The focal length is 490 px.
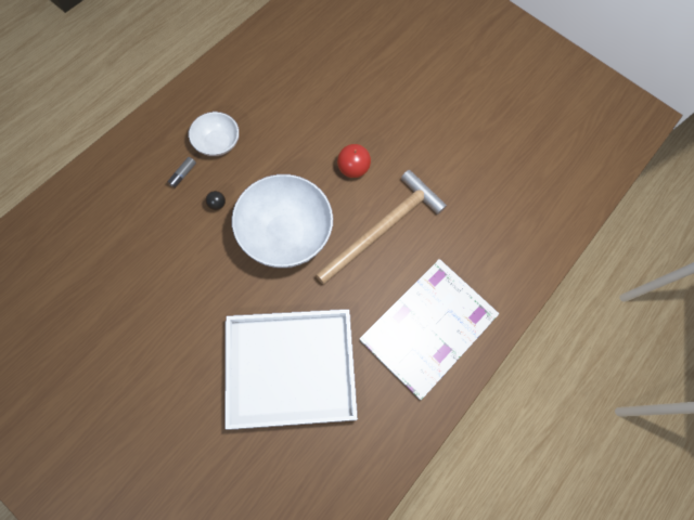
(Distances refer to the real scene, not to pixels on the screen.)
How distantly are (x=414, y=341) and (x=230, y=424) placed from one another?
0.368 m

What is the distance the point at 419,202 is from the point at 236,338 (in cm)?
45.9

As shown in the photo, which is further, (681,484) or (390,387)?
(681,484)

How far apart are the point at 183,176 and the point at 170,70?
105.8 centimetres

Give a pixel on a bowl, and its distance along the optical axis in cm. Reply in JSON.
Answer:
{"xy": [282, 221], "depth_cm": 101.4}

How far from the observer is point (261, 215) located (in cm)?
100.9

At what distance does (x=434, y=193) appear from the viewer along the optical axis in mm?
1038

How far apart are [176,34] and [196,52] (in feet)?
0.399

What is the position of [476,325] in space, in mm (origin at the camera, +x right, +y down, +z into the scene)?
(252, 127, 959)

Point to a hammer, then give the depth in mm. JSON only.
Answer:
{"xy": [385, 224], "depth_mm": 1002}

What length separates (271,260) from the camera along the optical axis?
38.03 inches

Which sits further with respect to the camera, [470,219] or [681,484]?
[681,484]

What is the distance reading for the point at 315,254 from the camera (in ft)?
3.037

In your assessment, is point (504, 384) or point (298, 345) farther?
point (504, 384)

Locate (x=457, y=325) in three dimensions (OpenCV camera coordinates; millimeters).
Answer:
(213, 127, 957)

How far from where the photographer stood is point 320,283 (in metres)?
0.980

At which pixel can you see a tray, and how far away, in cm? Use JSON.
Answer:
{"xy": [288, 369], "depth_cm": 91.9}

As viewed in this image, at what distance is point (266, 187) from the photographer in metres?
0.991

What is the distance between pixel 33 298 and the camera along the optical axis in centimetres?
93.8

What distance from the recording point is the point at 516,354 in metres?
1.594
